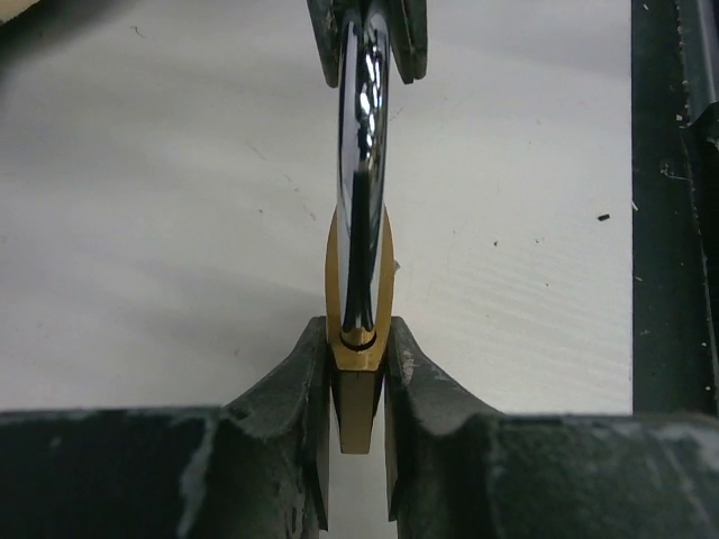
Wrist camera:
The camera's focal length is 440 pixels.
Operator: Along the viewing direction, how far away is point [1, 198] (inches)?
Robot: About 8.2 inches from the camera.
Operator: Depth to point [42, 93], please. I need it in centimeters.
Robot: Maybe 24.5 centimeters.
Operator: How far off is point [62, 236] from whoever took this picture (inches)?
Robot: Close to 7.8 inches.
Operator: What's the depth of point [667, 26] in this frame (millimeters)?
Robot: Roughly 332 millimeters from the viewpoint.
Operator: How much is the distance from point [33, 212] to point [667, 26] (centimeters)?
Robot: Approximately 43.8 centimeters.
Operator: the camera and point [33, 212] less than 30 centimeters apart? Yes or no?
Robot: Yes.
